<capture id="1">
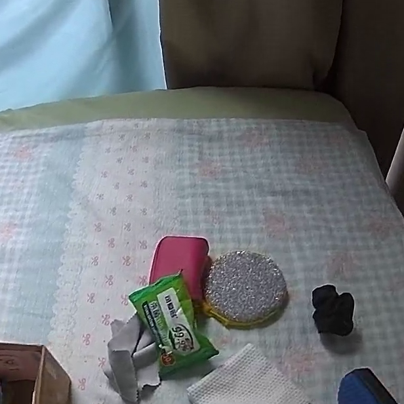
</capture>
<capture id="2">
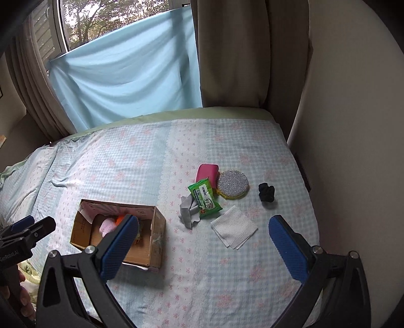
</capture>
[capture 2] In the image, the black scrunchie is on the right.
